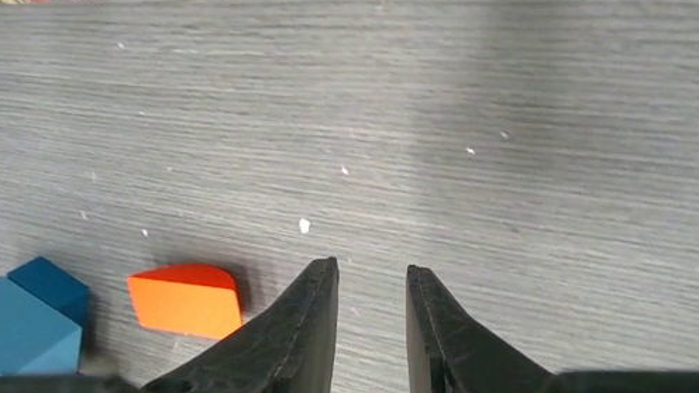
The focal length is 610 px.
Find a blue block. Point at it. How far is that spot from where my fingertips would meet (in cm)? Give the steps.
Where the fingertips would meet: at (367, 278), depth: about 14.9 cm
Blue block: at (38, 276), depth: about 28.5 cm
Ahead = object depth - fingertip depth = 28.5 - 14.9 = 13.6 cm
Right of the fingertips: about -15.8 cm
Down from the fingertips: about 1.5 cm
Straight-line distance = sqrt(ahead^2 + right^2 + down^2) = sqrt(13.6^2 + (-15.8)^2 + 1.5^2) = 20.9 cm
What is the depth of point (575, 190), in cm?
18.0
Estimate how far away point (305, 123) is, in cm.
20.8
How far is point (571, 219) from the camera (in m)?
0.184
